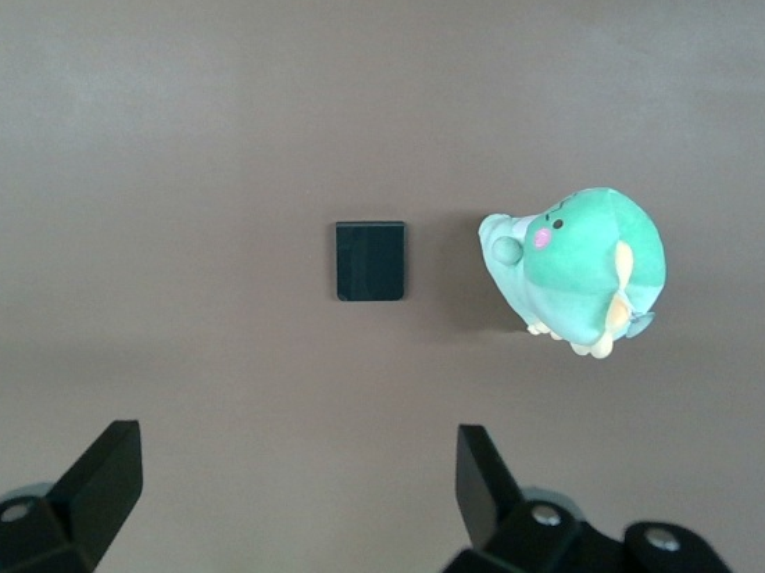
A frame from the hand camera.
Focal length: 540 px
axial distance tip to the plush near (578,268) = 239 mm
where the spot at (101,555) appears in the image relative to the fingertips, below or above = below
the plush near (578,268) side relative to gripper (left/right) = right
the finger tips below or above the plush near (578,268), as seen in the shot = below
